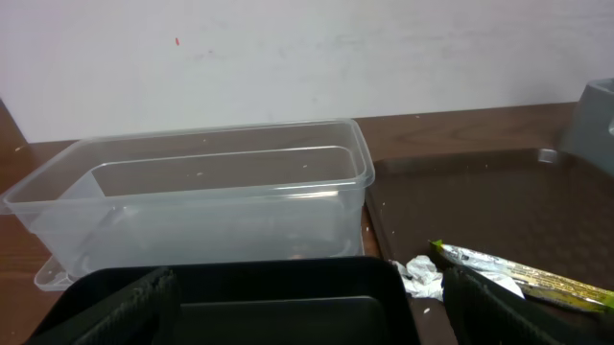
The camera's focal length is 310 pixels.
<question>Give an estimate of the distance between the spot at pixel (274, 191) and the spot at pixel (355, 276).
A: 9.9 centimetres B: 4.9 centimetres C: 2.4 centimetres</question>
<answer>A</answer>
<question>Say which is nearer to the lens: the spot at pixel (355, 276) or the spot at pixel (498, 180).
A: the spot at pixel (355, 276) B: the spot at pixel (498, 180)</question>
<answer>A</answer>
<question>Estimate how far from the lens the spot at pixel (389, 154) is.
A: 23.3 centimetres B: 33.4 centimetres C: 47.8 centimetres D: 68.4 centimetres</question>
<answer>C</answer>
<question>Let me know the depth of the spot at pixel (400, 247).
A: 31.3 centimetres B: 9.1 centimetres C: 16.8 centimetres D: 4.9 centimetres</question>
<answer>A</answer>
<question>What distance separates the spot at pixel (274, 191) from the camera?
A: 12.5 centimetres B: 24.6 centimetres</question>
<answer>B</answer>
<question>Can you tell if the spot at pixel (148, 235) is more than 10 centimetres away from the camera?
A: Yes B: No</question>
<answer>A</answer>
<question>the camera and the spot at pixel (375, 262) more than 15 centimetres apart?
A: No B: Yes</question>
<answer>B</answer>
